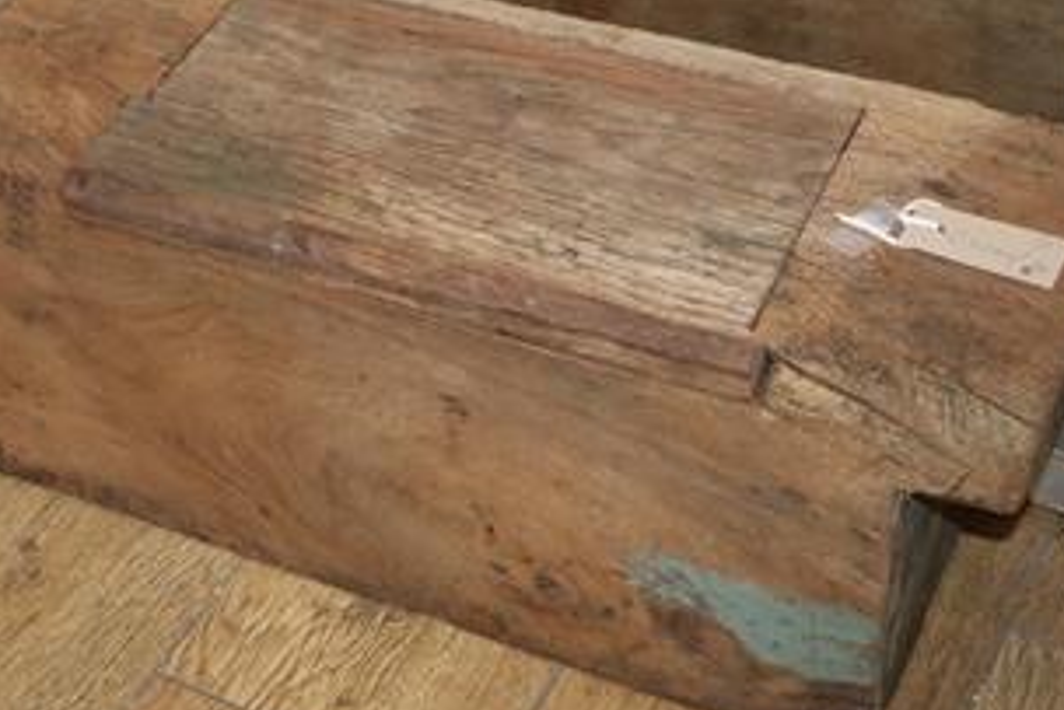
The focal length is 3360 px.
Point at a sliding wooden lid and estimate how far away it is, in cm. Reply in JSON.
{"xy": [481, 176], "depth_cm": 152.9}
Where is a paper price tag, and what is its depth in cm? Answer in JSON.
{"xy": [967, 239], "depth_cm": 148.3}
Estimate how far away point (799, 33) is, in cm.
184.6
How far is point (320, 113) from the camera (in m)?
1.572
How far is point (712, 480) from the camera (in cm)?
150.0
